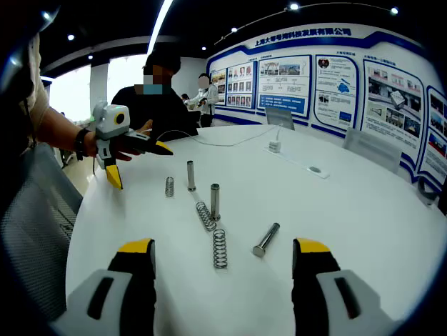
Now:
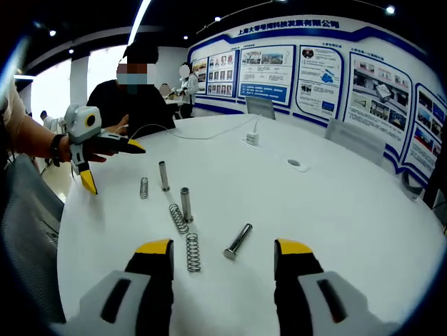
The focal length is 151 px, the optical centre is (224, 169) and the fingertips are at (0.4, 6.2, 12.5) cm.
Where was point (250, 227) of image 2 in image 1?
[278, 226]
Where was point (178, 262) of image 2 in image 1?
[202, 258]
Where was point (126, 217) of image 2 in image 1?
[150, 213]
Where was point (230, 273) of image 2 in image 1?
[256, 270]
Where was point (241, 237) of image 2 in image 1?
[270, 235]
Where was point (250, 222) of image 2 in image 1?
[277, 222]
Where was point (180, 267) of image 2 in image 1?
[205, 262]
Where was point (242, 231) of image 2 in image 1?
[270, 229]
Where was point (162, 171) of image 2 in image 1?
[189, 170]
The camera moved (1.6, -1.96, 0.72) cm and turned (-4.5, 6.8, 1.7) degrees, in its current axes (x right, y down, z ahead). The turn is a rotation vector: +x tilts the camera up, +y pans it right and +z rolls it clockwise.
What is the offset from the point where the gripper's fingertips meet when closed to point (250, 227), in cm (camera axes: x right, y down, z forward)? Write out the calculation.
In image 1: (278, 226)
Lens distortion: too large to triangulate
Estimated depth ~ 20.1 cm
Right of the camera ~ 3.8 cm
Down from the camera ~ 8.2 cm
From the fingertips = (right, down, depth) - fingertips = (3.8, 8.2, 20.1) - (0.4, 6.2, 12.5) = (3.4, 2.0, 7.6) cm
Would closing now pinch that exact spot? no
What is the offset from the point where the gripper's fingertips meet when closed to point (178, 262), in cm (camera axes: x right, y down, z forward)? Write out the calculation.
In image 1: (202, 258)
Lens distortion: too large to triangulate
Estimated depth ~ 15.2 cm
Right of the camera ~ -5.6 cm
Down from the camera ~ 11.3 cm
From the fingertips = (right, down, depth) - fingertips = (-5.6, 11.3, 15.2) - (0.4, 6.2, 12.5) = (-6.0, 5.1, 2.7) cm
Would closing now pinch that exact spot? no
